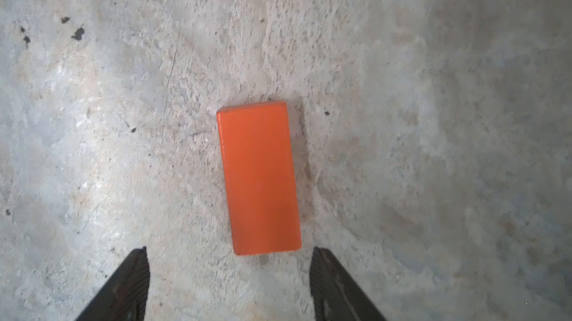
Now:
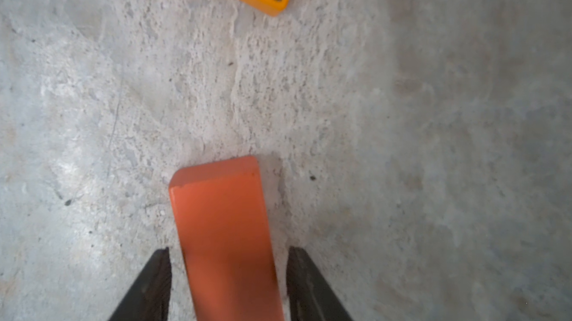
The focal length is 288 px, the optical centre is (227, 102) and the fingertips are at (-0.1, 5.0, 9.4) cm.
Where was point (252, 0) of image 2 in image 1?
out of view
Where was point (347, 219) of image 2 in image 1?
[355, 148]
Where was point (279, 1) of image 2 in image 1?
out of view
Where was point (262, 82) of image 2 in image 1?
[287, 35]
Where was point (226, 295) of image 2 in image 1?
[256, 212]
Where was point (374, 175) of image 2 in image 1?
[378, 111]
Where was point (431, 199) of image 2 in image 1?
[426, 133]
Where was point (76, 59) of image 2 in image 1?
[145, 17]
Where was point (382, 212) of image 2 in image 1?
[385, 143]
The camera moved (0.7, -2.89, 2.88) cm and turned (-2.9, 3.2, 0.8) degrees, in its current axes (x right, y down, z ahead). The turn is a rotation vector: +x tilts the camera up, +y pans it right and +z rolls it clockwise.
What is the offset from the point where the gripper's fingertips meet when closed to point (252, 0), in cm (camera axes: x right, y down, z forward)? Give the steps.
Same point in image 1: out of view, so can't triangulate
Depth by eye ≈ 8.8 cm
Right of the camera ≈ 0.8 cm
Down from the camera ≈ -2.9 cm
Offset = (right, down, depth) - fingertips = (0.8, -2.9, 8.8) - (-0.1, 5.0, 9.4) = (0.9, -7.9, -0.6) cm
Between the fingers? no
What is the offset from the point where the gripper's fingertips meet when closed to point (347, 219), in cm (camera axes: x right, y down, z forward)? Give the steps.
Same point in image 1: (355, 148)
Lens distortion: small
With the camera's turn undone = (355, 148) rotated by (2.9, -3.2, -0.8) degrees = (336, 131)
Disparity in y = 131 - 219 = -88 px
Pixels from centre = 131 - 102 = 29 px
Depth = (focal length × move down - pixels from centre × move ahead) / disparity = (288 × (-2.89) - 29 × 2.88) / (-88) = (-832.32 - 83.52) / (-88) = -915.84 / (-88) = 10.4 cm
Right of the camera ≈ 4.4 cm
Down from the camera ≈ 3.9 cm
Offset = (right, down, depth) - fingertips = (4.4, 3.9, 10.4) - (-0.1, 5.0, 9.4) = (4.5, -1.1, 1.0) cm
Between the fingers? maybe
